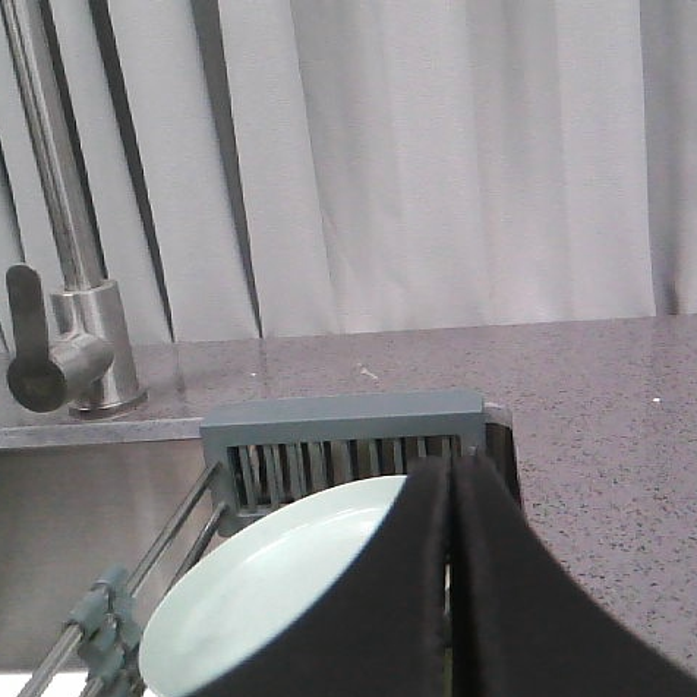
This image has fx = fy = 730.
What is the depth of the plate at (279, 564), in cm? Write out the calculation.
Real size ≈ 17.3 cm
Edge pixels: (141, 673), (394, 476)
Apparent size = √((394 − 141)² + (673 − 476)²) = 321 px
Depth = focal length × real size / apparent size = 730 × 17.3 / 321 = 39.3 cm
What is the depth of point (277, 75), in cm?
58.8
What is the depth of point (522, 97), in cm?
60.6
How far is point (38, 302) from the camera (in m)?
0.457
